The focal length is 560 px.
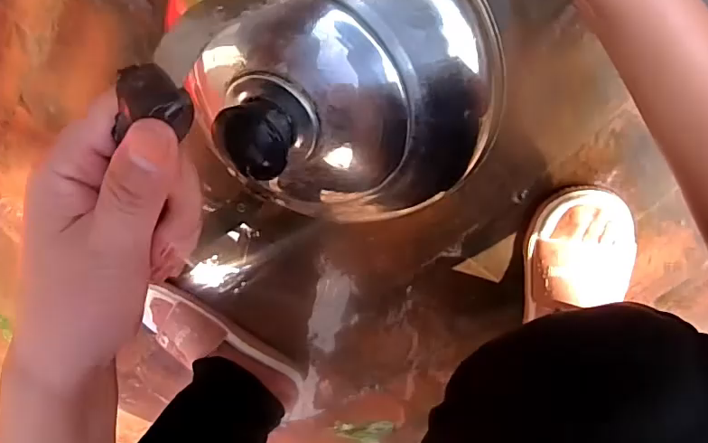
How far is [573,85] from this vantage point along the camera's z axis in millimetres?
454

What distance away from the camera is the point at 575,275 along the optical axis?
515 millimetres

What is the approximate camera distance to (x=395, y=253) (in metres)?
0.60

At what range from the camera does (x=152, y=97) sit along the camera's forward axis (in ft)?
0.53

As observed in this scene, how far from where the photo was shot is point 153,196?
16.2 centimetres

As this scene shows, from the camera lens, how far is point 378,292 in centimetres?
64.8

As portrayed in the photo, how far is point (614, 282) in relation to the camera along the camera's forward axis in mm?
527

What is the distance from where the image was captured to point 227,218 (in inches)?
12.13
